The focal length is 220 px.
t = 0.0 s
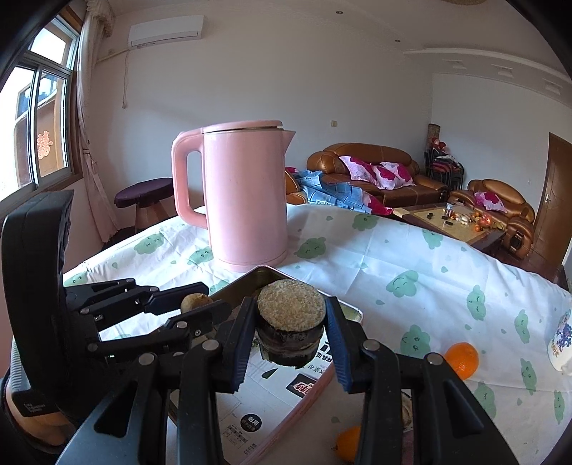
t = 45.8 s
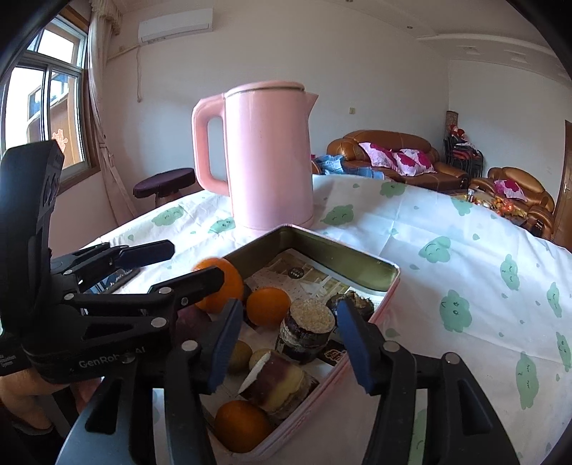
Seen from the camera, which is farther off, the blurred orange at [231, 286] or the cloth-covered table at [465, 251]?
cloth-covered table
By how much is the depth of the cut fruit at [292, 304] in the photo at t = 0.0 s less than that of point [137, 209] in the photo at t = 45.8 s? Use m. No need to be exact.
1.82
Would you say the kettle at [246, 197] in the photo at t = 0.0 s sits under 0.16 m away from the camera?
no
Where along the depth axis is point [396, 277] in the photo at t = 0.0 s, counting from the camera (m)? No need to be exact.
0.33
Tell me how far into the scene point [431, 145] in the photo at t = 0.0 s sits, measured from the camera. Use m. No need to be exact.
3.17
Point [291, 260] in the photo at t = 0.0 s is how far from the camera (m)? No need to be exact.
0.38
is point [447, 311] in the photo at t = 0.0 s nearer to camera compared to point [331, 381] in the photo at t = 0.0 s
no
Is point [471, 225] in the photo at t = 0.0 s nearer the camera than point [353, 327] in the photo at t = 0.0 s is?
no
